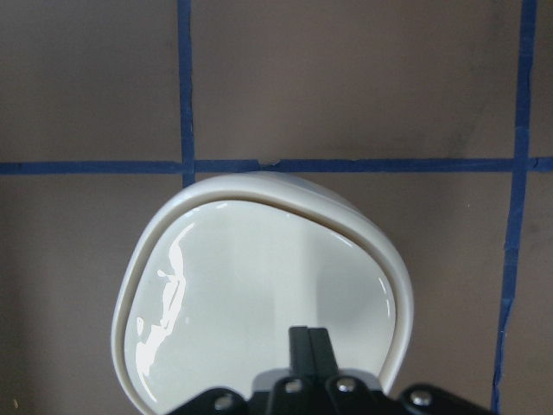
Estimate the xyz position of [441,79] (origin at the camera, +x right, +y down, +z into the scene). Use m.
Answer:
(0.105, -0.082, 0.262)

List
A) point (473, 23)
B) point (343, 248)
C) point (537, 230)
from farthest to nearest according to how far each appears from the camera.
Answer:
1. point (537, 230)
2. point (473, 23)
3. point (343, 248)

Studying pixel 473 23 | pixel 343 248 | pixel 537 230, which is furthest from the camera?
pixel 537 230

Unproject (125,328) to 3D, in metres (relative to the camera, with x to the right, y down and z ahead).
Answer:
(-0.076, 0.060, 0.194)

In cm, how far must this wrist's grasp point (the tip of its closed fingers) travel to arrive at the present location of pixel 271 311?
3.3

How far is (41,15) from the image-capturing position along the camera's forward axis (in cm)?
27.3

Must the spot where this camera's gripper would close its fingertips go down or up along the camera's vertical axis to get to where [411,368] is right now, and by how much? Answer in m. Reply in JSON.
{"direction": "down", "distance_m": 0.063}

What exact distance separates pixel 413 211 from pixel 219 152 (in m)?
0.142

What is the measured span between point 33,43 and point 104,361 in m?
0.244

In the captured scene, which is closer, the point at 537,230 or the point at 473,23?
the point at 473,23

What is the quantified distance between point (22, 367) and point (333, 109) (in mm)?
324

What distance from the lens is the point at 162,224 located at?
186mm

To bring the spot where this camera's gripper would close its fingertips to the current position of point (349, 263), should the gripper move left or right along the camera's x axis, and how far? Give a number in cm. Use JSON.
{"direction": "right", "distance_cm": 2.0}

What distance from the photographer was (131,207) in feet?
0.965

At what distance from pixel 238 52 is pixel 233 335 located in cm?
18.2

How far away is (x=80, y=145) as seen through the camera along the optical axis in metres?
0.288

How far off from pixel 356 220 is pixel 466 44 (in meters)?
0.159

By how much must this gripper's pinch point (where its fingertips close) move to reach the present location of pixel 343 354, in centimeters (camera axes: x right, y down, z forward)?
(1.8, 1.0, 2.9)

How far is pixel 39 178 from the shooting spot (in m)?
0.296

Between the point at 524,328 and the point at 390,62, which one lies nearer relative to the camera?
the point at 390,62

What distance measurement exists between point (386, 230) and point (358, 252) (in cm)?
11.1

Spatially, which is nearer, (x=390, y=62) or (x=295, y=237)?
(x=295, y=237)

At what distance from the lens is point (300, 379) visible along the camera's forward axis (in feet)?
0.378

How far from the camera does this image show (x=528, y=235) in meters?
0.276

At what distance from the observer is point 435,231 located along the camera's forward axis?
0.918 feet

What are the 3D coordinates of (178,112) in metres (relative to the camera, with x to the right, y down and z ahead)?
(-0.072, -0.064, 0.278)

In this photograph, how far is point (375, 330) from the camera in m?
0.185
